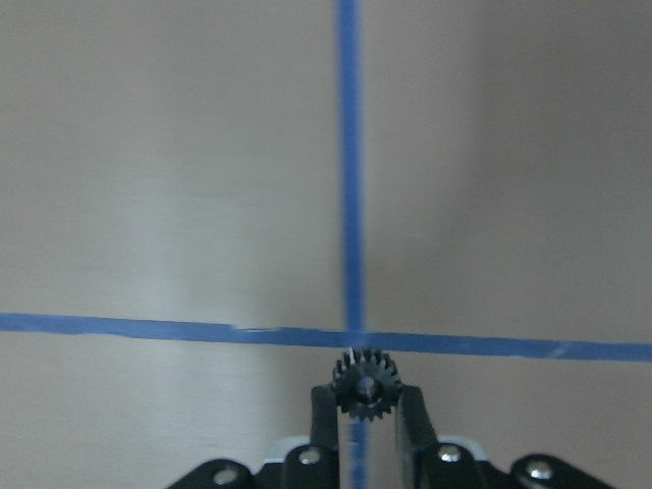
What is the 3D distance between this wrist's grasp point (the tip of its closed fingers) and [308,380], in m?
0.10

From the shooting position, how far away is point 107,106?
9.34 inches

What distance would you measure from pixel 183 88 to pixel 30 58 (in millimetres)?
79

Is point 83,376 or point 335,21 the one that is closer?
point 335,21

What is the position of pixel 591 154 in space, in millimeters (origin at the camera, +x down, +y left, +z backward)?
(-44, -128, -232)

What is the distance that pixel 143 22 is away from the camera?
230 millimetres

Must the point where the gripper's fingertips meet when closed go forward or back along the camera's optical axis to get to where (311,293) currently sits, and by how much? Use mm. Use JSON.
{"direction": "forward", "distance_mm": 88}

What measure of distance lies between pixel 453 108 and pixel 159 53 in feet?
0.48

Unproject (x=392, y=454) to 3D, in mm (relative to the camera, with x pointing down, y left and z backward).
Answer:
(118, -35, -262)

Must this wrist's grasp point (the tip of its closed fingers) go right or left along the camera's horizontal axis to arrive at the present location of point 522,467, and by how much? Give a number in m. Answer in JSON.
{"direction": "right", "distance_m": 0.031}

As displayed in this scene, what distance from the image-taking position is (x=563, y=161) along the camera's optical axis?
0.23 meters

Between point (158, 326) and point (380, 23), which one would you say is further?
point (158, 326)

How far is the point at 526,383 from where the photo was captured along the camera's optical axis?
0.25 metres

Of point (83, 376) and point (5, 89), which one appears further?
point (83, 376)

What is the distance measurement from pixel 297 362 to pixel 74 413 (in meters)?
0.13

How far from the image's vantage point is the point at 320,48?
22.9 cm

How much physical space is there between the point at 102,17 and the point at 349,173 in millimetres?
144

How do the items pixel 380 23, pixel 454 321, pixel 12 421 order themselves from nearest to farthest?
1. pixel 380 23
2. pixel 454 321
3. pixel 12 421

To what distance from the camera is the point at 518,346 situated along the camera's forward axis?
0.816 feet

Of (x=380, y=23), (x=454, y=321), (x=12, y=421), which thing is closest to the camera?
(x=380, y=23)

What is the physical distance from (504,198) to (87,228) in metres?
0.22

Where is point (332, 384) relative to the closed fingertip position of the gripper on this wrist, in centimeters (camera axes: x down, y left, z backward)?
(-1.0, 1.1, -0.1)

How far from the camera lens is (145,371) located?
0.26 m

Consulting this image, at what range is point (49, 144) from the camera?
9.51 inches

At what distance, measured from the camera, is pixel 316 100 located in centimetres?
23.3

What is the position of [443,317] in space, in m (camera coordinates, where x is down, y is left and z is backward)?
(0.039, -0.059, -0.248)

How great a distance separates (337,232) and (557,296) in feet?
0.39
